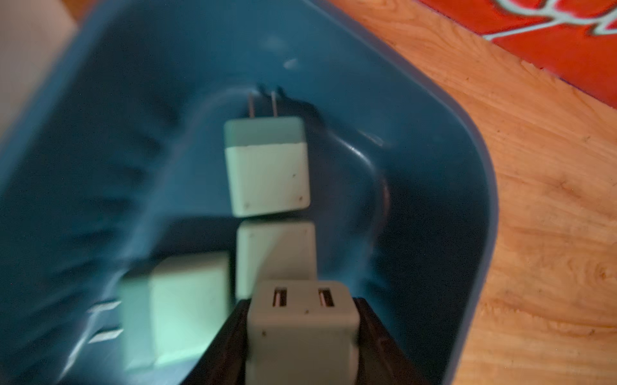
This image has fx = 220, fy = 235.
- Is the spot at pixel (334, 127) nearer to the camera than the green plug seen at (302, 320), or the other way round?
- The green plug seen at (302, 320).
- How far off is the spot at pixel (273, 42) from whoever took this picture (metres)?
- 0.098 m.
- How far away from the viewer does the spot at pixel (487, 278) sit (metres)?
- 0.176 m.
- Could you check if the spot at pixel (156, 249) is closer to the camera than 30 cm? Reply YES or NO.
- YES.
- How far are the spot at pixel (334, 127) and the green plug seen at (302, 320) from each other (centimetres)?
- 10.4 cm.
